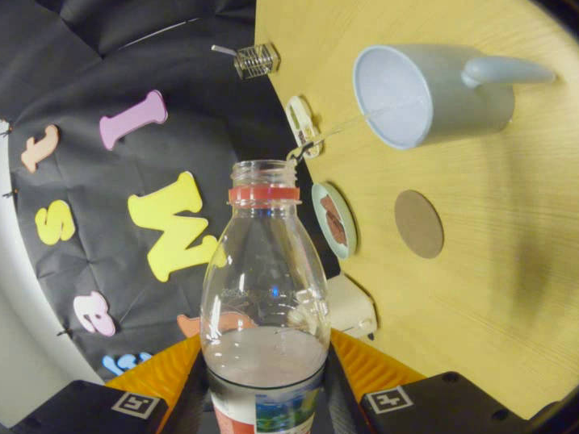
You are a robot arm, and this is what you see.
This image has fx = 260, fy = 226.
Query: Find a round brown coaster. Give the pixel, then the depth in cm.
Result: (419, 223), 32 centimetres
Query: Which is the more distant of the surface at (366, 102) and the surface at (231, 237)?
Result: the surface at (366, 102)
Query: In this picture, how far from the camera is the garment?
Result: not in the image
